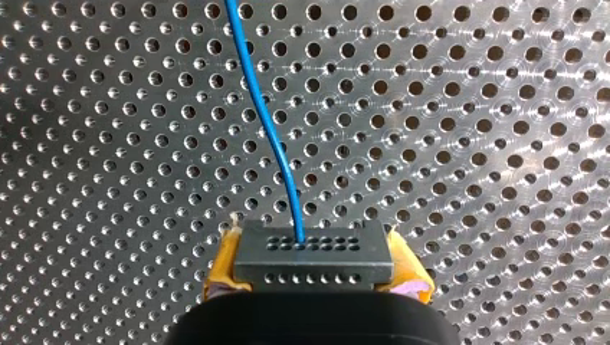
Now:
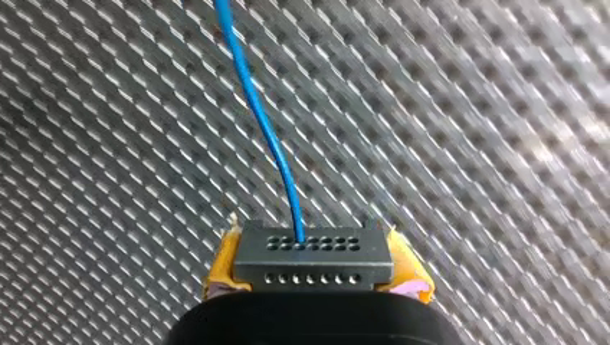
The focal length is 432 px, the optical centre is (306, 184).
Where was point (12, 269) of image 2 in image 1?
out of view
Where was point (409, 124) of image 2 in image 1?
[404, 136]
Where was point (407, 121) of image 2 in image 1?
[402, 134]
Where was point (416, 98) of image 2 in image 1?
[410, 112]
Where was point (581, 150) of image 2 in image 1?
[564, 158]
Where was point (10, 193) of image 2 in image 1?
out of view
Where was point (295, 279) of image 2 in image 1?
moved
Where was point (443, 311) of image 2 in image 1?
hidden
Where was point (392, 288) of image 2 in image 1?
on the gripper
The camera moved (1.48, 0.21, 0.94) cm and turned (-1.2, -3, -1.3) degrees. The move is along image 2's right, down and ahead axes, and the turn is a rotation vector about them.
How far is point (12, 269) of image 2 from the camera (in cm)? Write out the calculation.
In image 1: out of view, so can't triangulate
Estimated depth ≈ 36.9 cm
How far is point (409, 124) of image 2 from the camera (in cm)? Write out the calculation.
In image 1: (404, 136)
Lens distortion: small
With the camera's turn undone = (404, 136) rotated by (1.2, 3, 1.3) degrees = (430, 129)
Disparity in x = 430 − 409 = 21 px
Pixels from centre = 430 − 306 = 124 px
Depth = (focal length × move right − pixels from centre × move ahead) / disparity = (432 × 1.48 − 124 × 0.94) / 21 = (639.36 − 116.56) / 21 = 522.8 / 21 = 24.9 cm
